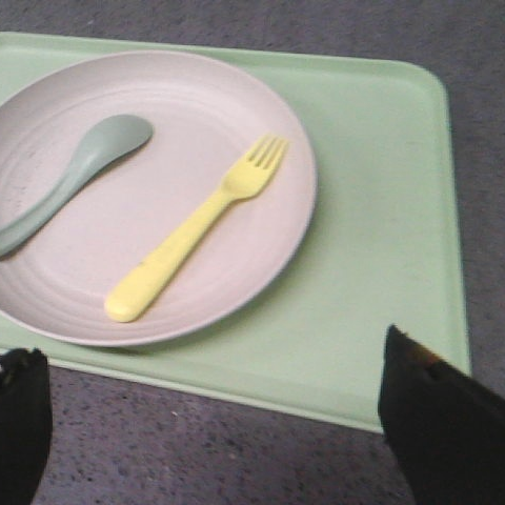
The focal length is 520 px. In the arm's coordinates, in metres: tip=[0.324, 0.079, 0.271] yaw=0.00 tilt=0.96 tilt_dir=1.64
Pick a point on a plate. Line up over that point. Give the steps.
Plate: pixel (25, 158)
Going straight down, the gripper lands at: (245, 495)
Offset right in the image ≈ -0.140 m
Offset up in the image ≈ 0.212 m
Image right, in the arm's axes = (cos(yaw), sin(yaw)) = (cos(0.00), sin(0.00)) = (1.000, 0.000)
Image up, in the arm's axes = (-sin(yaw), cos(yaw)) = (0.000, 1.000)
Move = offset right * image right + offset up * image up = -0.140 * (1.000, 0.000) + 0.212 * (0.000, 1.000) = (-0.140, 0.212) m
Goal = tip + move = (0.324, 0.079) + (-0.140, 0.212) = (0.184, 0.291) m
Distance to move = sqrt((-0.140)^2 + 0.212^2) = 0.254 m
Already lined up (within 0.02 m)? 0.254 >= 0.02, so no
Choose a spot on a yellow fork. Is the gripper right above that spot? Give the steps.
Yellow fork: pixel (193, 225)
Going straight down, the gripper lands at: (245, 495)
Offset right in the image ≈ -0.023 m
Offset up in the image ≈ 0.146 m
Image right, in the arm's axes = (cos(yaw), sin(yaw)) = (cos(0.00), sin(0.00)) = (1.000, 0.000)
Image up, in the arm's axes = (-sin(yaw), cos(yaw)) = (0.000, 1.000)
Move = offset right * image right + offset up * image up = -0.023 * (1.000, 0.000) + 0.146 * (0.000, 1.000) = (-0.023, 0.146) m
Goal = tip + move = (0.324, 0.079) + (-0.023, 0.146) = (0.301, 0.225) m
Distance to move = sqrt((-0.023)^2 + 0.146^2) = 0.148 m
Lined up (within 0.02 m)? 0.148 >= 0.02, so no
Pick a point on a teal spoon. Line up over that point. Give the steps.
Teal spoon: pixel (67, 179)
Going straight down, the gripper lands at: (245, 495)
Offset right in the image ≈ -0.106 m
Offset up in the image ≈ 0.188 m
Image right, in the arm's axes = (cos(yaw), sin(yaw)) = (cos(0.00), sin(0.00)) = (1.000, 0.000)
Image up, in the arm's axes = (-sin(yaw), cos(yaw)) = (0.000, 1.000)
Move = offset right * image right + offset up * image up = -0.106 * (1.000, 0.000) + 0.188 * (0.000, 1.000) = (-0.106, 0.188) m
Goal = tip + move = (0.324, 0.079) + (-0.106, 0.188) = (0.218, 0.267) m
Distance to move = sqrt((-0.106)^2 + 0.188^2) = 0.216 m
Already lined up (within 0.02 m)? 0.216 >= 0.02, so no
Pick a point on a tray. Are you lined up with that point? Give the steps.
Tray: pixel (371, 210)
Going straight down, the gripper lands at: (245, 495)
Offset right in the image ≈ 0.088 m
Offset up in the image ≈ 0.159 m
Image right, in the arm's axes = (cos(yaw), sin(yaw)) = (cos(0.00), sin(0.00)) = (1.000, 0.000)
Image up, in the arm's axes = (-sin(yaw), cos(yaw)) = (0.000, 1.000)
Move = offset right * image right + offset up * image up = 0.088 * (1.000, 0.000) + 0.159 * (0.000, 1.000) = (0.088, 0.159) m
Goal = tip + move = (0.324, 0.079) + (0.088, 0.159) = (0.412, 0.238) m
Distance to move = sqrt(0.088^2 + 0.159^2) = 0.182 m
Lined up (within 0.02 m)? 0.182 >= 0.02, so no
